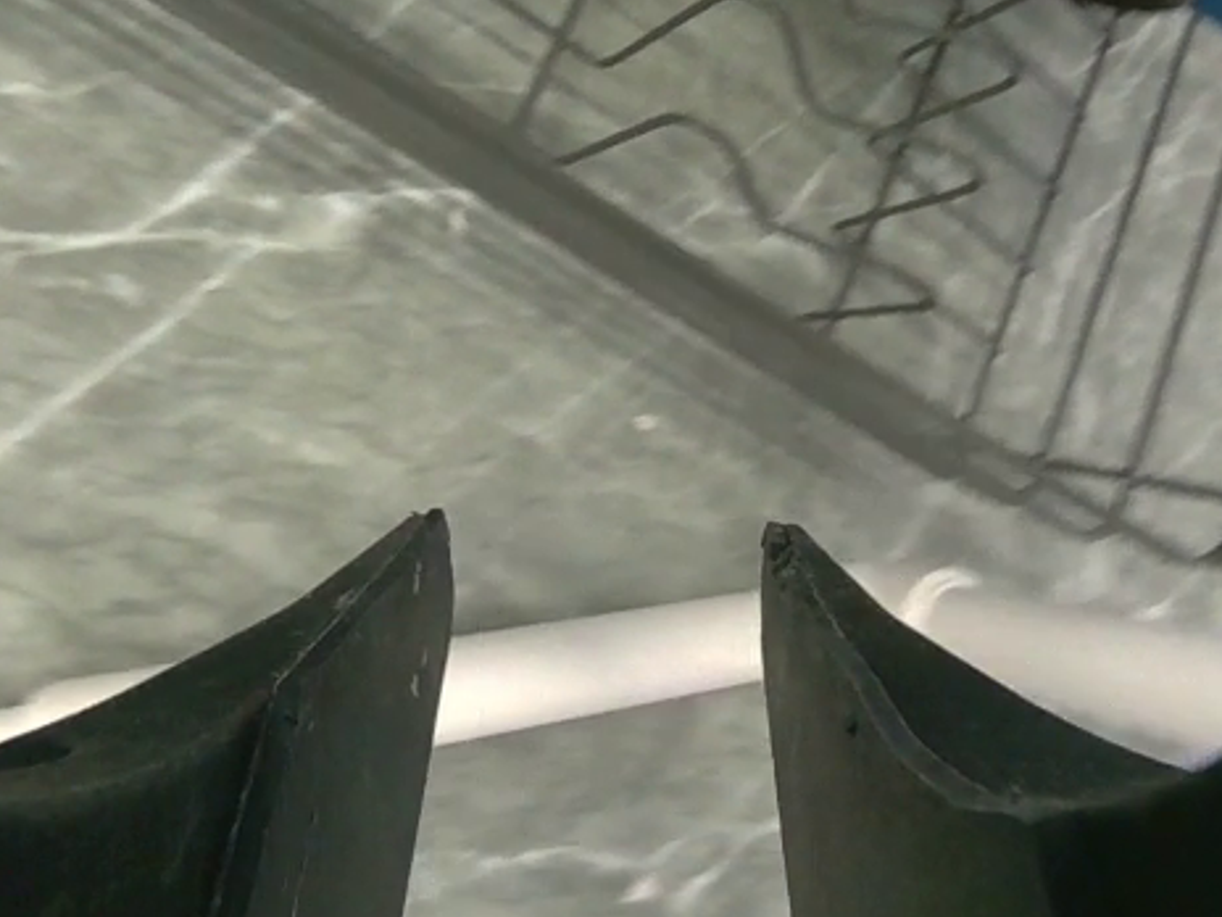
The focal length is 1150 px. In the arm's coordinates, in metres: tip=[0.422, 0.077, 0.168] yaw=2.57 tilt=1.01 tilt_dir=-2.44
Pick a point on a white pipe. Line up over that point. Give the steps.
White pipe: pixel (614, 662)
Where the gripper would land: (355, 520)
Offset right in the picture ≈ 0.063 m
Offset up in the picture ≈ -0.037 m
Picture right, in the arm's axes = (cos(yaw), sin(yaw)) = (cos(2.57), sin(2.57)) = (-0.841, 0.541)
Picture up, in the arm's axes = (-sin(yaw), cos(yaw)) = (-0.541, -0.841)
Move = offset right * picture right + offset up * picture up = 0.063 * (-0.841, 0.541) + (-0.037) * (-0.541, -0.841) = (-0.033, 0.065) m
New position = tip + move = (0.422, 0.077) + (-0.033, 0.065) = (0.389, 0.142) m
Length of the move = sqrt((-0.033)^2 + 0.065^2) = 0.073 m
Lined up to begin with (within 0.02 m)? 0.073 >= 0.02, so no
